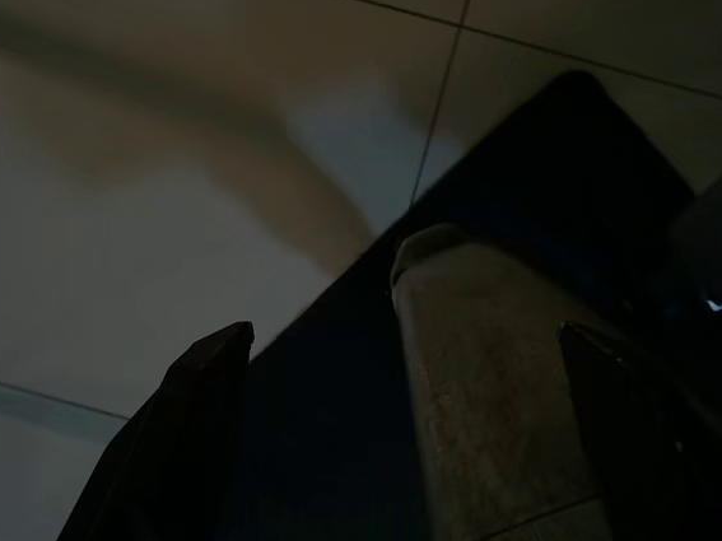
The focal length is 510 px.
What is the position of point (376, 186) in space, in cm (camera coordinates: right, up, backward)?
(1.9, 10.4, -63.1)

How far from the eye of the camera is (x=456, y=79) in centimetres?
61.8

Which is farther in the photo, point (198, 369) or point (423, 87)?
point (423, 87)

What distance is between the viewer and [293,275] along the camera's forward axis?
2.103 feet

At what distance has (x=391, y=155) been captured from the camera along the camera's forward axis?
2.065 ft

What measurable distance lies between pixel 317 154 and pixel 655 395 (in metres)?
0.583

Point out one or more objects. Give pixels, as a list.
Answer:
- pale table leg (495, 430)

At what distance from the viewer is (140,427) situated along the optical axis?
7.4 cm

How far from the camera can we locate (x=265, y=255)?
64.2cm

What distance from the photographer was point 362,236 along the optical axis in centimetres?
63.1

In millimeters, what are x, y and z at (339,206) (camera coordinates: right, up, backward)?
(-26, 78, -629)

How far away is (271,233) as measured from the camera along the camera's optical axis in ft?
2.086

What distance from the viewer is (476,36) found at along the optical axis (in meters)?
0.613

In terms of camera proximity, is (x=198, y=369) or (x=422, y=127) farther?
(x=422, y=127)

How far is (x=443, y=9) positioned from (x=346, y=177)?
0.232 metres

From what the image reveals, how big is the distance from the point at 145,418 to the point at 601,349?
0.258 ft

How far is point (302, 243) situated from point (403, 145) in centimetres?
17.4
